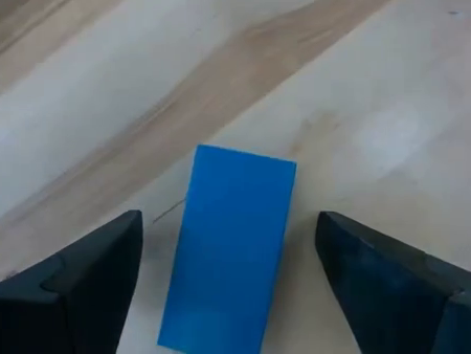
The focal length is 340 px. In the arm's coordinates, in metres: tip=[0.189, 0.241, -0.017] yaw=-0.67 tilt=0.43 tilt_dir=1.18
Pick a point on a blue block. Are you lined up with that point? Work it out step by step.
Blue block: at (229, 249)
Spot straight below the gripper: (236, 227)
Offset right in the picture: about -0.001 m
Offset up in the picture: about -0.003 m
Picture right, in the arm's axes = (cos(yaw), sin(yaw)) = (cos(-0.67), sin(-0.67)) = (0.784, -0.621)
Picture up, in the arm's axes = (-sin(yaw), cos(yaw)) = (0.621, 0.784)
Move = offset right * picture right + offset up * picture up = -0.001 * (0.784, -0.621) + (-0.003) * (0.621, 0.784) = (-0.003, -0.002) m
Goal = tip + move = (0.189, 0.241) + (-0.003, -0.002) = (0.186, 0.239) m
Distance to move = sqrt((-0.003)^2 + (-0.002)^2) = 0.004 m
Lined up (within 0.02 m)? 0.004 < 0.02, so yes
